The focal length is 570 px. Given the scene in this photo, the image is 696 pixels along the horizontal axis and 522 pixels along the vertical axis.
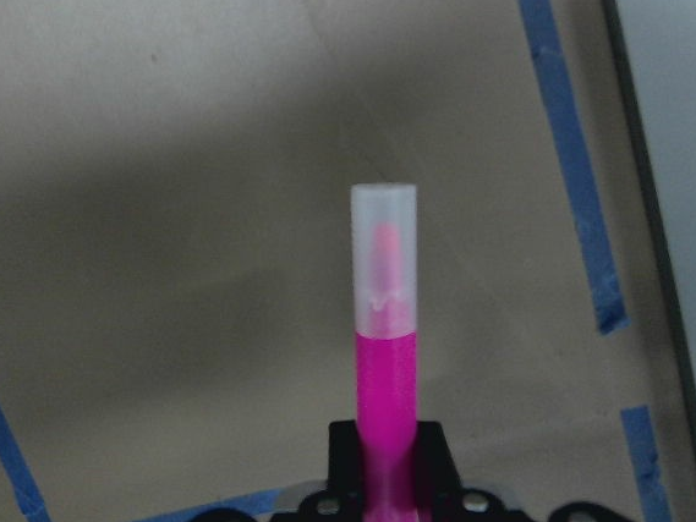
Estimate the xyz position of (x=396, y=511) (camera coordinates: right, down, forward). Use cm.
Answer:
(1.2, 6.4, 14.6)

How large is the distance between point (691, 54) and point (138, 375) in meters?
0.221

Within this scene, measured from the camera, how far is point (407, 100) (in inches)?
7.56

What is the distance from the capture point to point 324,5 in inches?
7.36

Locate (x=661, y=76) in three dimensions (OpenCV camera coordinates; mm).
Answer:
(98, -58, 178)

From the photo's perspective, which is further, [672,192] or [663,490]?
[663,490]

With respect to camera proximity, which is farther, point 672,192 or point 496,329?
point 496,329

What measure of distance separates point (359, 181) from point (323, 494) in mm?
112

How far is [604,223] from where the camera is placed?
19.7 cm

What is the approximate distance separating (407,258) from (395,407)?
1.47 inches

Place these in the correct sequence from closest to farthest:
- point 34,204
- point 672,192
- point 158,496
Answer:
point 672,192, point 34,204, point 158,496

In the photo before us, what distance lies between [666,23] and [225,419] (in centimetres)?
20.4

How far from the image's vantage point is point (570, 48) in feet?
0.609

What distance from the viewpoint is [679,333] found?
0.197m

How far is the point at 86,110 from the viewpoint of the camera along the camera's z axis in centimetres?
19.8

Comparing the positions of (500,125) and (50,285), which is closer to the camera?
(500,125)

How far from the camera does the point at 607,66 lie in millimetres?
186

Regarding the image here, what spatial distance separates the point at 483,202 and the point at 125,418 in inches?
6.28

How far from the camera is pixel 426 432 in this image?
0.489ft

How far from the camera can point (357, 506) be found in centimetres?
11.5

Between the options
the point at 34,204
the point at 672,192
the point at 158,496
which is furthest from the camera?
the point at 158,496

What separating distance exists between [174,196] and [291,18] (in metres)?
0.074

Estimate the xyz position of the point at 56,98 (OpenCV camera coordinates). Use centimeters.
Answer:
(-10.3, -5.7, 19.8)
